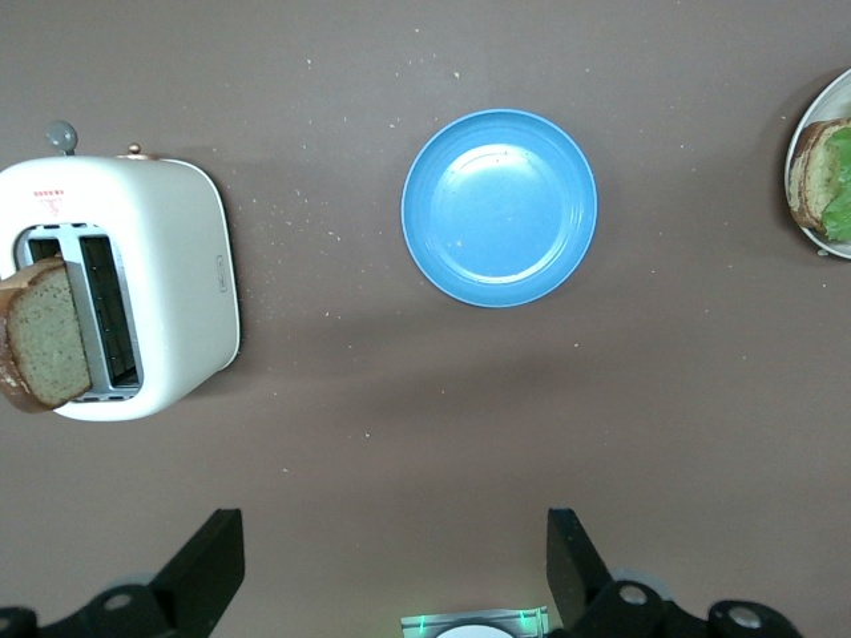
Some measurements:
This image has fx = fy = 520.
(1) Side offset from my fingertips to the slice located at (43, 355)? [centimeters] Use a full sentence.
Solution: Measured left/right from the fingertips, the slice located at (43, 355) sits 28.0 centimeters left.
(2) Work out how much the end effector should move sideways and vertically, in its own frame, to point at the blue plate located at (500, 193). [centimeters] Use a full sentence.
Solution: To center the blue plate located at (500, 193) on the tool axis, the gripper moves 8.3 centimeters right and 16.5 centimeters up.
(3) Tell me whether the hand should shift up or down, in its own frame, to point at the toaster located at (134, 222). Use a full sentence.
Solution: In gripper coordinates, the vertical direction toward the toaster located at (134, 222) is up.
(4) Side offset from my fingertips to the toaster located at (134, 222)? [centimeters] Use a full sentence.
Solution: Measured left/right from the fingertips, the toaster located at (134, 222) sits 22.3 centimeters left.
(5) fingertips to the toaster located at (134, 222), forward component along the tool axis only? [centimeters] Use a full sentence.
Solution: The forward distance from the fingertips along the gripper's axis to the toaster located at (134, 222) is 25.0 centimeters.
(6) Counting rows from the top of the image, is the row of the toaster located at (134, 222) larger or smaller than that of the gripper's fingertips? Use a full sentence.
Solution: The row number is smaller for the toaster located at (134, 222).
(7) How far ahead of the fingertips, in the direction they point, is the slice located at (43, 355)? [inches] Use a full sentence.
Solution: The axial distance from the jaws to the slice located at (43, 355) is 8.7 inches.
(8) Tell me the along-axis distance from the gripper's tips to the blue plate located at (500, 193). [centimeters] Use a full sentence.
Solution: In the gripper's forward direction, the gap from the tips to the blue plate located at (500, 193) measures 38.7 centimeters.
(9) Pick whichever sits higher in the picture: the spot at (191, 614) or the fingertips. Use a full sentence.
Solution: The fingertips are higher in the picture.
